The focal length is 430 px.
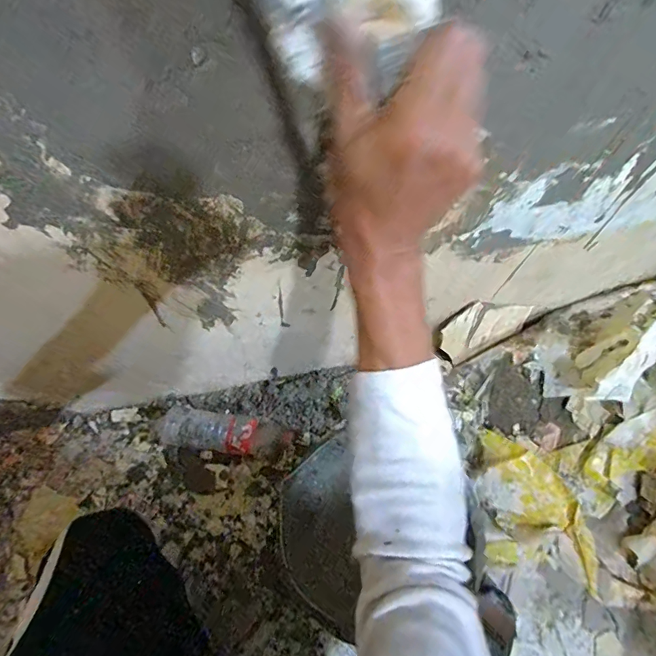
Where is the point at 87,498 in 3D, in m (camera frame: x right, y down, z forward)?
(-0.411, 0.293, 0.745)

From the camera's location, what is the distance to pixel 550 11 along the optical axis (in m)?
0.292

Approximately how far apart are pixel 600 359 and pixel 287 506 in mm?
565

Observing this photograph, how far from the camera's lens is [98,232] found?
1.266ft

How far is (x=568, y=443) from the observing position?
0.772 meters

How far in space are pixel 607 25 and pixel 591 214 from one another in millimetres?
268

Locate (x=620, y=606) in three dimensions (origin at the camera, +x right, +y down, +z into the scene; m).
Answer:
(0.470, 0.447, 0.699)

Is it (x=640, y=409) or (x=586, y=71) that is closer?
(x=586, y=71)

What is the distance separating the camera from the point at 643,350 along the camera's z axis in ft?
2.117

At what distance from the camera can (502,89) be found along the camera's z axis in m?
0.338

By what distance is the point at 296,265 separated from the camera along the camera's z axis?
19.54 inches

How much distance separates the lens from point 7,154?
0.300 meters

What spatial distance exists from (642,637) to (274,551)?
60.0 centimetres

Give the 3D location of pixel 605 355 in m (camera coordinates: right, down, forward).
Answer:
(0.438, 0.043, 0.686)

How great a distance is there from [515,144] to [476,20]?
0.442 ft

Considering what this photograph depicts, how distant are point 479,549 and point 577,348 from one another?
37.5 centimetres

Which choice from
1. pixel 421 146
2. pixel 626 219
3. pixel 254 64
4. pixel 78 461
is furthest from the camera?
pixel 78 461

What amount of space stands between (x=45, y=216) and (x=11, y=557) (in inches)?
25.06

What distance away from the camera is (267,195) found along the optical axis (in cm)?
38.6

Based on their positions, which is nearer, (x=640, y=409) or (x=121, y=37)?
(x=121, y=37)

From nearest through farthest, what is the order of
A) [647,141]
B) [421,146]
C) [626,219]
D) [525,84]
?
[421,146] < [525,84] < [647,141] < [626,219]

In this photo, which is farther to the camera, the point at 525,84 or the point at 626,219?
the point at 626,219

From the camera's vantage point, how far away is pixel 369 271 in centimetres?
29.5
